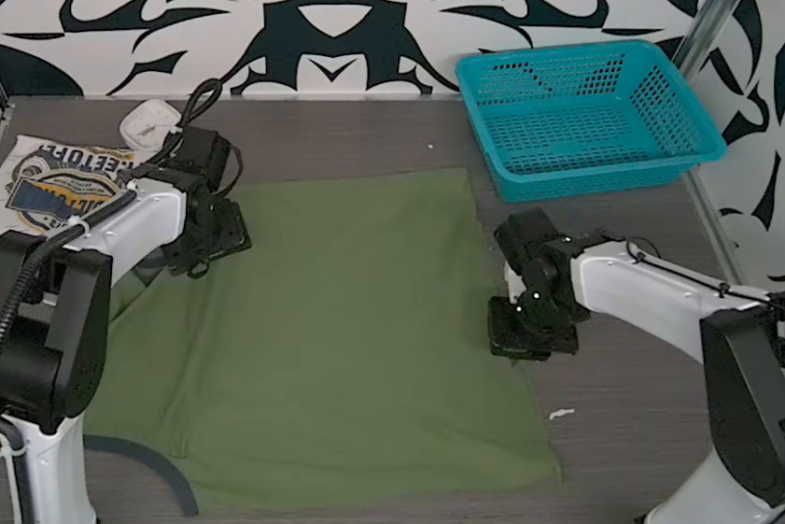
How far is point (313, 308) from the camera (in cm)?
96.9
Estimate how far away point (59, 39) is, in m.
1.173
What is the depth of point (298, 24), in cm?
116.6
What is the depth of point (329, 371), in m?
0.925
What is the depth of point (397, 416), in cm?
88.0
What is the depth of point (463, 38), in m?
1.193
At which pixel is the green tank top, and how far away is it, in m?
(358, 346), 0.945 m
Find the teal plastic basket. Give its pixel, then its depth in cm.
(607, 116), 121.7 cm
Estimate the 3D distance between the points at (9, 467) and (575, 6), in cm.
102.3
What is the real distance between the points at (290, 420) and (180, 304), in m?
0.218
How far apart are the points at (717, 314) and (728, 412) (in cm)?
6.8
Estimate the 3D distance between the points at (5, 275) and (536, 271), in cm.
49.5
